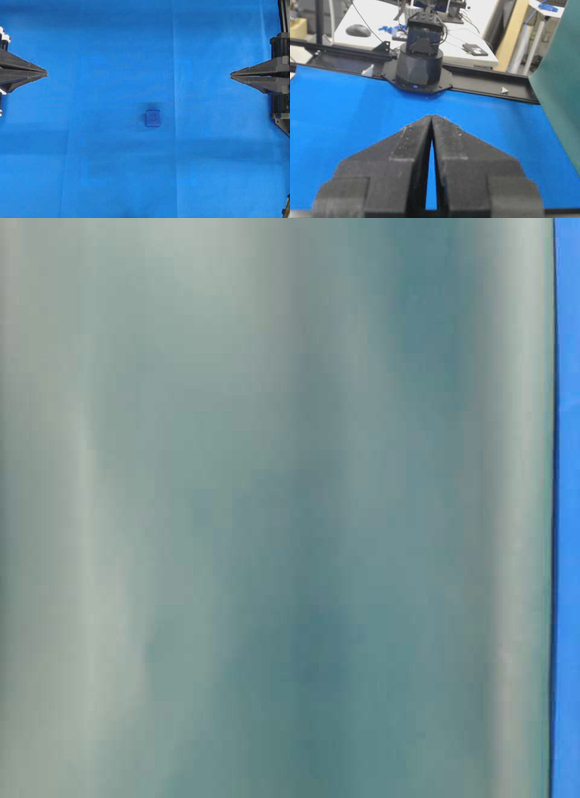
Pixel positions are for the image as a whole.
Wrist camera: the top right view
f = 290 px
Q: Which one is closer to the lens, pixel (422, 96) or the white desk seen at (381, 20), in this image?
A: Pixel (422, 96)
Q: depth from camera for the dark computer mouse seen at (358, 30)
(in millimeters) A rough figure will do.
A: 1131 mm
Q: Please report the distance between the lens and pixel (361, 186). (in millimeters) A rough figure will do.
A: 79 mm
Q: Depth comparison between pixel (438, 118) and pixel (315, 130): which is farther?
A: Pixel (315, 130)
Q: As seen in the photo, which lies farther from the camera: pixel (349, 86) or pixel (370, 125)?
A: Pixel (349, 86)
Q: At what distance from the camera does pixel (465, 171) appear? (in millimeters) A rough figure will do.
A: 83 mm
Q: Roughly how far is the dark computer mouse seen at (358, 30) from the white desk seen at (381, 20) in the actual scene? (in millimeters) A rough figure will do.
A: 202 mm
